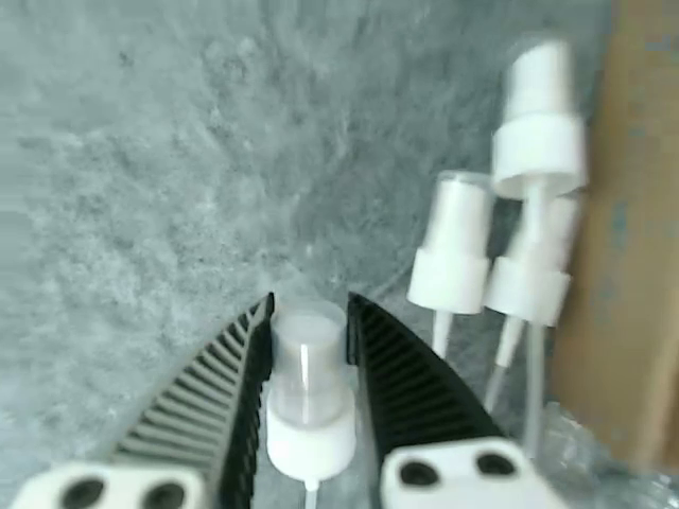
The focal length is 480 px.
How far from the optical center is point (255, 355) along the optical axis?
0.110m

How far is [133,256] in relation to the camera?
158mm

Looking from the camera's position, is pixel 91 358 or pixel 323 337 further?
pixel 91 358

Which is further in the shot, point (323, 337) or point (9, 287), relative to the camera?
point (9, 287)

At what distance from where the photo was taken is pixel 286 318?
4.80 inches

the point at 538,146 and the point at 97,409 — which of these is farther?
the point at 97,409

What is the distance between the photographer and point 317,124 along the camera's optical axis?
148 mm

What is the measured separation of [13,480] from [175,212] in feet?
0.406

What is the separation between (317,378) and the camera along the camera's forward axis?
118 mm

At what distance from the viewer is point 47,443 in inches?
6.91

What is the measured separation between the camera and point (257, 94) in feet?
0.479

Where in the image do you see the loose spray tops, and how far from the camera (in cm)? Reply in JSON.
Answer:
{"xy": [532, 148], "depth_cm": 12.5}

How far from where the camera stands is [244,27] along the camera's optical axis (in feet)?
0.465

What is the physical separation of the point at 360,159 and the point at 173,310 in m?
0.080

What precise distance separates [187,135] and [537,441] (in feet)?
0.518

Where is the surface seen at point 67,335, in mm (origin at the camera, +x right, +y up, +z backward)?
(-93, -26, -165)

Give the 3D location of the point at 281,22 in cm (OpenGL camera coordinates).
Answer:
(-1.7, 7.0, -14.2)

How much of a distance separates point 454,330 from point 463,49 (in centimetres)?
9.0
